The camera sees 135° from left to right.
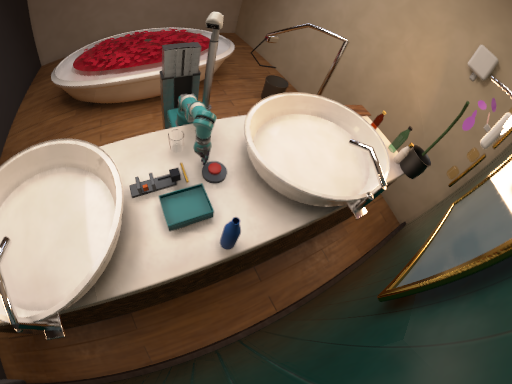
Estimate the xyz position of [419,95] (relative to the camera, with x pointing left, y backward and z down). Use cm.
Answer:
(-164.2, -160.7, -96.9)

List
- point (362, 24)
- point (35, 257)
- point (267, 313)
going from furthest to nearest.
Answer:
point (362, 24)
point (267, 313)
point (35, 257)

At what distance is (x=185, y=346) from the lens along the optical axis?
117.5 centimetres

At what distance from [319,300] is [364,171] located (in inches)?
34.75

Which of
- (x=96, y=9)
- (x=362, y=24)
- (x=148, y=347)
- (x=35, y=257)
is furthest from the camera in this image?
(x=96, y=9)

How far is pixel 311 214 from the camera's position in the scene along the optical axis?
95.4cm

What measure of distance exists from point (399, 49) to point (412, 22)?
357 mm

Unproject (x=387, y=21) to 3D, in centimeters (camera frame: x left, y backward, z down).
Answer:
(-141.0, -152.5, -182.9)

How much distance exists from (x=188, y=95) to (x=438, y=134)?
2.215 m

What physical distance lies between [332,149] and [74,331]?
2193 millimetres

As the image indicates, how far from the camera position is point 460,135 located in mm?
1348

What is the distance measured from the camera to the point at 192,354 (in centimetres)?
109.2

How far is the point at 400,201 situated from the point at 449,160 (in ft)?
2.629

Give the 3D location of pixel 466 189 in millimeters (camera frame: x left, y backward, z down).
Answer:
(-1677, -1161, -20)

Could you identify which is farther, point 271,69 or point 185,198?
point 271,69

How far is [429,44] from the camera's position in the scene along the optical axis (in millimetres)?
1271

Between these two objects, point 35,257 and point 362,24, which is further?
point 362,24

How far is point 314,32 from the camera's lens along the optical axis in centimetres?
243.7

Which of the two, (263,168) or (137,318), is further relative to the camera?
(137,318)

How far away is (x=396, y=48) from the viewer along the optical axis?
1.602m

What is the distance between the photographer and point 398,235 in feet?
5.951

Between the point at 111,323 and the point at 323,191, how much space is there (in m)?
1.636

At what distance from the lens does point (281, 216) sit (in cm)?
91.1
